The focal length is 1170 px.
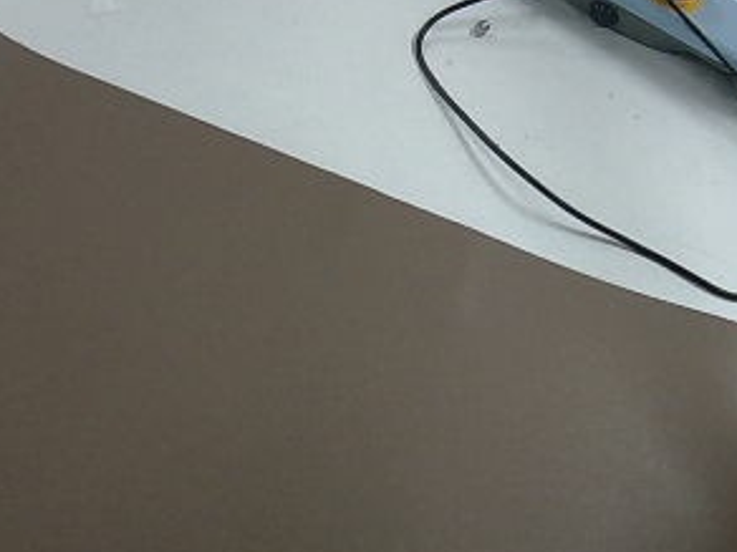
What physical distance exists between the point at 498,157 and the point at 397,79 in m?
0.06

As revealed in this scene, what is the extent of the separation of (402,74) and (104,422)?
322mm

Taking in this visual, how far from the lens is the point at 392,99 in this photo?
21.87 inches

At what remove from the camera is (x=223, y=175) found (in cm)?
35.2

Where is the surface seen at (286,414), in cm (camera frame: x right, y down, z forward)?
(-2.1, 3.5, 30.3)

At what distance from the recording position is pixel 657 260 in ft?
1.75

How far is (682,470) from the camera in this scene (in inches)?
12.72

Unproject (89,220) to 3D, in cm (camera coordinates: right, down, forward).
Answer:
(-7.5, -1.5, 32.6)

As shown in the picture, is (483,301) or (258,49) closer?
(483,301)

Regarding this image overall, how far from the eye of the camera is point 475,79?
58.3 centimetres

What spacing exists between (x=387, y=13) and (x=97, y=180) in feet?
0.96

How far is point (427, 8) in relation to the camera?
1.993ft

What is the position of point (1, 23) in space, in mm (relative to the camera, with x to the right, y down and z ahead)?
(-155, -107, 516)

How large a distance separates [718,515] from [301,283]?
13.2 centimetres

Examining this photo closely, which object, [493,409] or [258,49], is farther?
[258,49]

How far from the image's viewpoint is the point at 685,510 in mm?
315

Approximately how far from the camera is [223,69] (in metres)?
0.54

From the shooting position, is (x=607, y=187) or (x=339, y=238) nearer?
(x=339, y=238)

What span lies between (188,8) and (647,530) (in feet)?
1.15

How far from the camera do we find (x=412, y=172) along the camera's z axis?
52.8cm

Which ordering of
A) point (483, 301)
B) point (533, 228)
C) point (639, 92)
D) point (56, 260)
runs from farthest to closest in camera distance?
1. point (639, 92)
2. point (533, 228)
3. point (483, 301)
4. point (56, 260)

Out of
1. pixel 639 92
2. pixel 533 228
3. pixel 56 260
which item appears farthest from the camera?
pixel 639 92

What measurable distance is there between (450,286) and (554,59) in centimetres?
29.9
